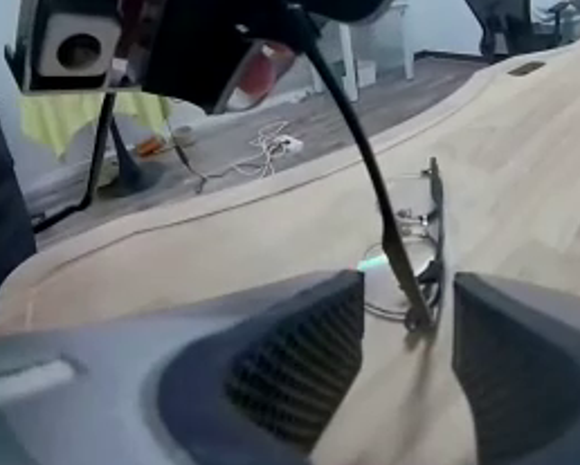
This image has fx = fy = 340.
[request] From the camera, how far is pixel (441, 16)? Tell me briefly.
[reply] Looking through the camera, pixel (441, 16) is about 298.1 centimetres away.
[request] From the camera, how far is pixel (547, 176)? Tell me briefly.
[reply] Looking through the camera, pixel (547, 176) is about 21.0 centimetres away.
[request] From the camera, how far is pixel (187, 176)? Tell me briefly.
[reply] Looking through the camera, pixel (187, 176) is about 221.3 centimetres away.
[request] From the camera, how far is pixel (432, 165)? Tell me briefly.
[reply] Looking through the camera, pixel (432, 165) is about 26.0 centimetres away.
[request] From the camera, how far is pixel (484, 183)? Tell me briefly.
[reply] Looking through the camera, pixel (484, 183) is about 23.0 centimetres away.
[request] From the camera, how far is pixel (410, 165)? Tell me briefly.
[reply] Looking through the camera, pixel (410, 165) is about 27.7 centimetres away.
